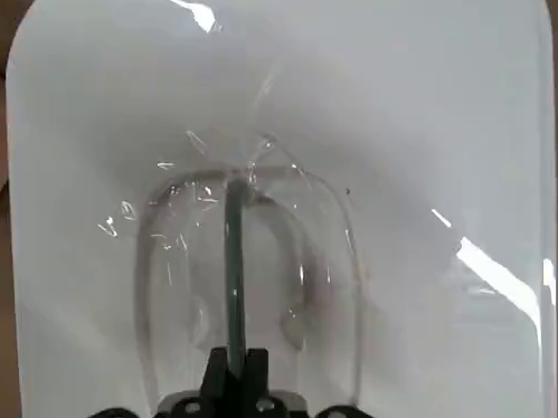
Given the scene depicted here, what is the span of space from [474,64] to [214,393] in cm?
14.7

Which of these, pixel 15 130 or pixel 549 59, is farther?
pixel 15 130

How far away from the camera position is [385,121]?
17.2cm

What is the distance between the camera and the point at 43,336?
186 mm

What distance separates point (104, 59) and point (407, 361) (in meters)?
0.179

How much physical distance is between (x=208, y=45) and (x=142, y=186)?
0.069m

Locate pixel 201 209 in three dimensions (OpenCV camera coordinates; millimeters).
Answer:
(-34, 0, 192)

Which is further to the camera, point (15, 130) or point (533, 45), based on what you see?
point (15, 130)

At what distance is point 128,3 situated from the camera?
18.1 centimetres

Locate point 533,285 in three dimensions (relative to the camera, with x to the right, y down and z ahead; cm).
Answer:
(9.6, 2.9, 16.4)

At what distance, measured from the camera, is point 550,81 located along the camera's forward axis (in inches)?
6.43

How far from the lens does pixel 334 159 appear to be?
0.181m

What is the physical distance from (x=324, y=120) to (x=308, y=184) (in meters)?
0.028

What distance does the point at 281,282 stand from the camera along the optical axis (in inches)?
7.32

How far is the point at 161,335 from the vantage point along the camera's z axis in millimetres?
195

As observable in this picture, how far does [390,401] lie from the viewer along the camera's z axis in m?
0.173

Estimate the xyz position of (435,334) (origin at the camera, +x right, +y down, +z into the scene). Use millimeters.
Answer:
(62, 50, 171)

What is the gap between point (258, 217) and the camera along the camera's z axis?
187mm

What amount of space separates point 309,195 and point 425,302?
64 millimetres

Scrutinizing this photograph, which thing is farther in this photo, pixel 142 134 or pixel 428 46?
pixel 142 134

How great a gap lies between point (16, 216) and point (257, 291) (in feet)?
0.366
